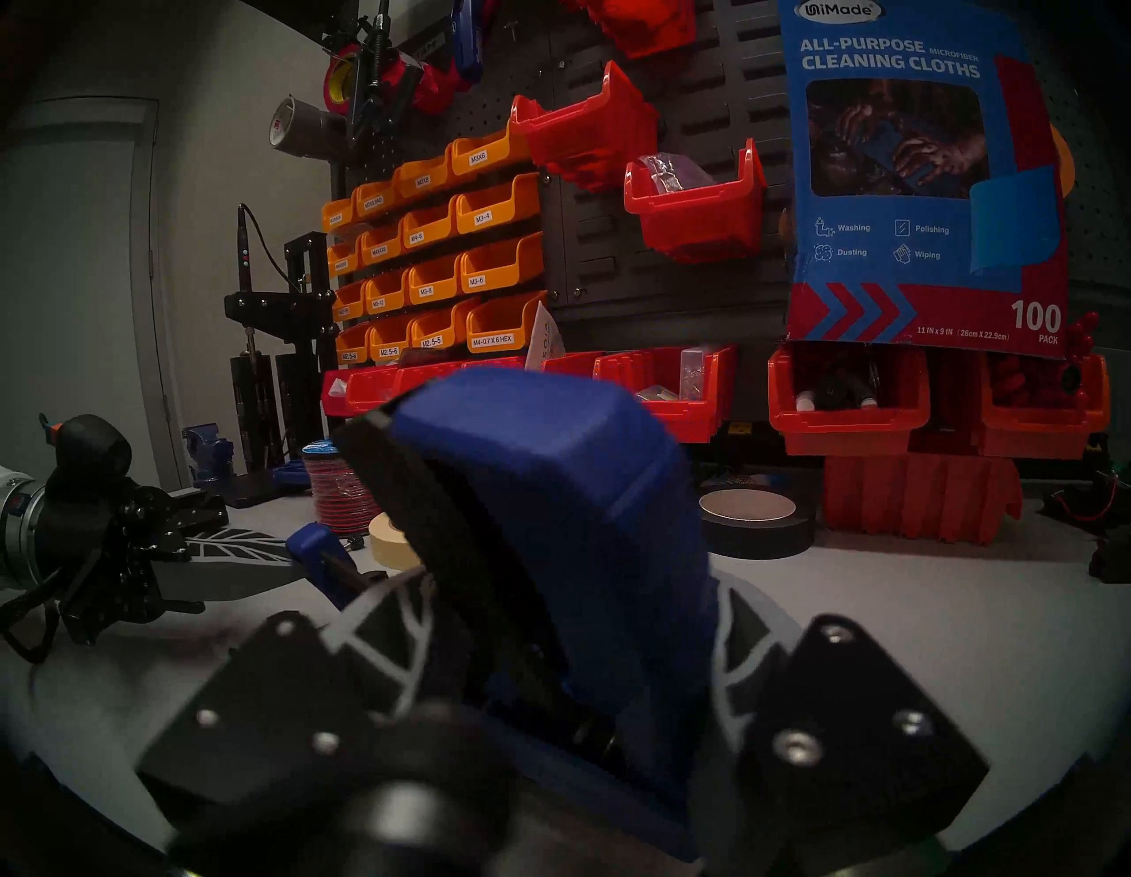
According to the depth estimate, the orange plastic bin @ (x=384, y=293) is 0.656 m from the camera.
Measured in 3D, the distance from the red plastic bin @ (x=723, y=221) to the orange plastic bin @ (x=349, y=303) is 0.609 m.
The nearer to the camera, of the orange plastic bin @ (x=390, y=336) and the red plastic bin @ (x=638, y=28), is the red plastic bin.
